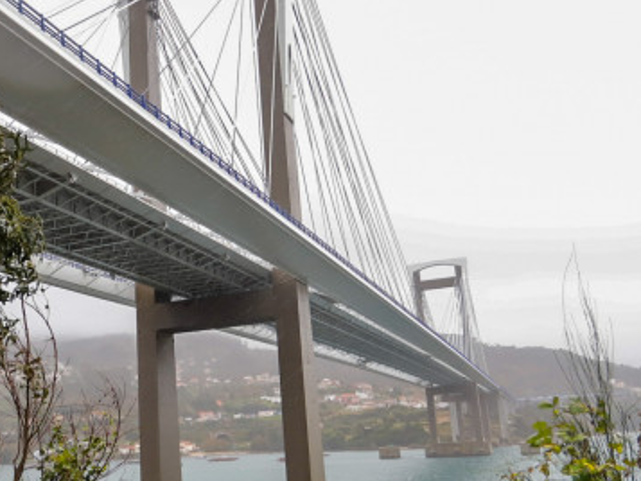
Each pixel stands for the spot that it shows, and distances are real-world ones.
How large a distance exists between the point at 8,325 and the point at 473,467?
5829 centimetres

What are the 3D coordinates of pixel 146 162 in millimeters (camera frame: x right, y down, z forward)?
(-3436, -1536, 13857)

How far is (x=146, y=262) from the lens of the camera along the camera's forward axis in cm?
2060

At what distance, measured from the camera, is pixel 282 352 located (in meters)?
22.1

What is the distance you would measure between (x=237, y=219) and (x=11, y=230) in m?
12.8

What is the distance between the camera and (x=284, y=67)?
21084mm

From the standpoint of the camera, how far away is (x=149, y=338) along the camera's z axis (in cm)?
2345

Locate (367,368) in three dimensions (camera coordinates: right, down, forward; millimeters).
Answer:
(2879, 8540, 49234)

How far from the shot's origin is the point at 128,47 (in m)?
22.8

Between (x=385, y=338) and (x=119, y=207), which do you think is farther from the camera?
(x=385, y=338)

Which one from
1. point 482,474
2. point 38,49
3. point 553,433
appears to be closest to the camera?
point 553,433

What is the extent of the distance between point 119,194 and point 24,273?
1010 cm

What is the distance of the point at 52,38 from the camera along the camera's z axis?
394 inches

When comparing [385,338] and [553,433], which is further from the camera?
[385,338]

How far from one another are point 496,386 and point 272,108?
53414 mm

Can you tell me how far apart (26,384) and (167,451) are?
18.7 metres

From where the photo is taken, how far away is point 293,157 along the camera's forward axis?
22.1 metres

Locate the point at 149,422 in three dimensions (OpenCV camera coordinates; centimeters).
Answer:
(-544, 578, 2239)

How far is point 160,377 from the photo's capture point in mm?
23104

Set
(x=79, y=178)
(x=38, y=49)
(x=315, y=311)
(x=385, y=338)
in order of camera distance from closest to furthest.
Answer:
(x=38, y=49), (x=79, y=178), (x=315, y=311), (x=385, y=338)

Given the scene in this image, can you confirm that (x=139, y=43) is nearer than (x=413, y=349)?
Yes

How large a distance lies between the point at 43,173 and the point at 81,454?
9.71 meters

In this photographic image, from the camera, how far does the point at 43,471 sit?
15.1 ft
